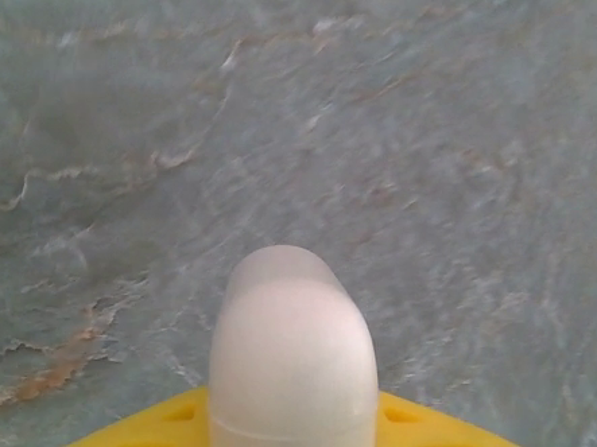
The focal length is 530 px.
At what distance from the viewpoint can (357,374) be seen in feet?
0.21

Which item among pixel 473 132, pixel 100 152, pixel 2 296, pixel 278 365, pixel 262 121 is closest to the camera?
pixel 278 365

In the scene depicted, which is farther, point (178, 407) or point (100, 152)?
point (100, 152)

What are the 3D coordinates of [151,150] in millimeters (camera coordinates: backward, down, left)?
(-152, -21, 42)

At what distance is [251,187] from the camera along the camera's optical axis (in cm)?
17.2

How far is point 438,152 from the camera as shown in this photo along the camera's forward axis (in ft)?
0.80

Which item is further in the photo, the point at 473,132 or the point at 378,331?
the point at 473,132

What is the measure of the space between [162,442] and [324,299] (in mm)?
28

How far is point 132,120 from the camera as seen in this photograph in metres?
0.15

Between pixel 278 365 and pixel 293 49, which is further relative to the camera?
pixel 293 49

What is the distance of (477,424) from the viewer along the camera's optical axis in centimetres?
22.1

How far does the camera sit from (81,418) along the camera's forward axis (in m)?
0.12

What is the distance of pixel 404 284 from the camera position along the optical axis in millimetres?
210

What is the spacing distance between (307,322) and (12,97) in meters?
0.11

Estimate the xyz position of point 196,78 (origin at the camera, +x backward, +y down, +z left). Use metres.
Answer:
(-0.167, -0.046, 0.033)

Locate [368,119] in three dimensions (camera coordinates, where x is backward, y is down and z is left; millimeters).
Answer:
(-219, -43, -29)

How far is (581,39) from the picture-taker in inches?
15.79

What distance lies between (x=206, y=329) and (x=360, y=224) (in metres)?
0.08

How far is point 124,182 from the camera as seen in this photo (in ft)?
0.47

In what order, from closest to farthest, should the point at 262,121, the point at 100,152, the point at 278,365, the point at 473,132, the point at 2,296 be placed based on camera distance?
the point at 278,365
the point at 2,296
the point at 100,152
the point at 262,121
the point at 473,132

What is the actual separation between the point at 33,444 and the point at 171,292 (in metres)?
0.05

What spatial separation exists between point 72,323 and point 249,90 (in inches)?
3.78

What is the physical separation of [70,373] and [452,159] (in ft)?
0.63
